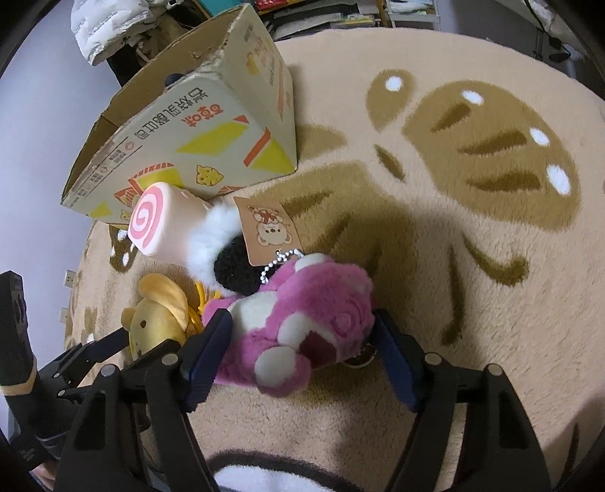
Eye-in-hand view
farther target (pixel <483, 343>, pixel <244, 148>) = pixel <244, 148>
pixel of the pink-and-white bear plush = <303, 326>
the box at <182, 125> depth (inches) = 4
pixel <445, 153> z-depth (inches) = 5
